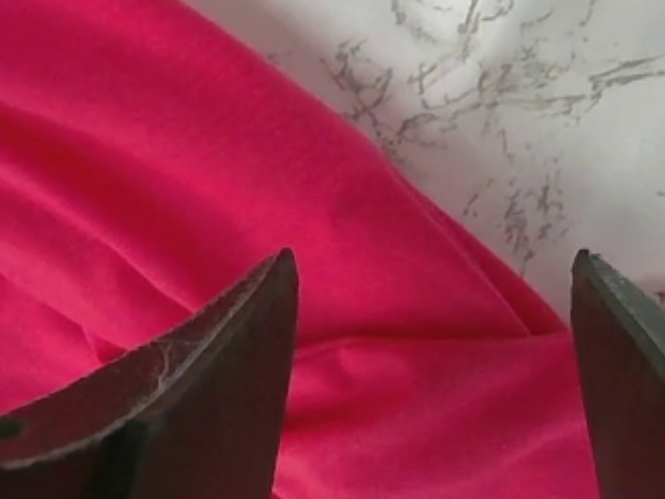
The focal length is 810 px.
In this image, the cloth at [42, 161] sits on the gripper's left.
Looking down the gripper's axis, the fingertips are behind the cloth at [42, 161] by 26 mm.
